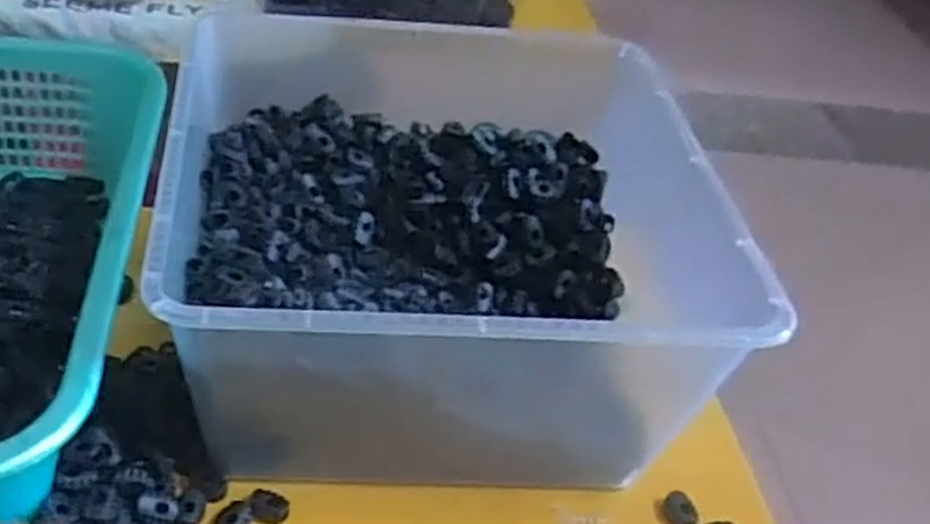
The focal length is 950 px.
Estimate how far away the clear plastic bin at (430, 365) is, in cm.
55.6
